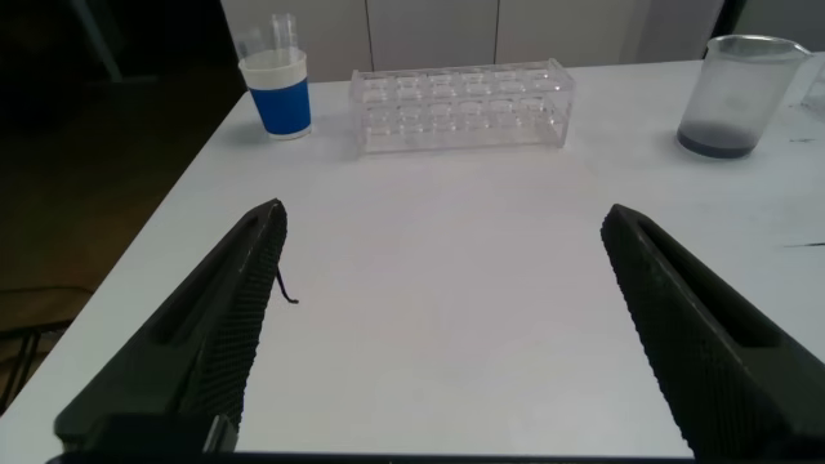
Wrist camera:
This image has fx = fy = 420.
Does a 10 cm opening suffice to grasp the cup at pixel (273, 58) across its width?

Yes.

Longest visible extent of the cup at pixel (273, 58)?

Looks like 12.2 cm.

